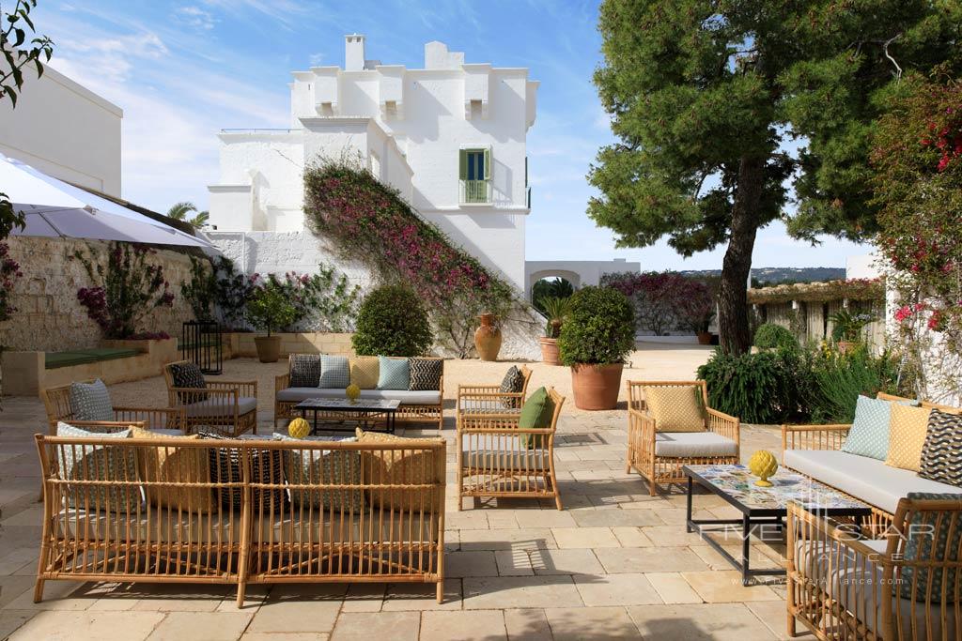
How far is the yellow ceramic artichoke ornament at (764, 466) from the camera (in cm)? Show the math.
Endpoints: (763, 449), (763, 487)
True size ≈ 21.6 cm
Size in the image = 487 - 449 = 38 px
Focal length ≈ 630 px
Distance = focal length · true size / size in the image = 630 · 21.6 / 38 = 358.1 cm
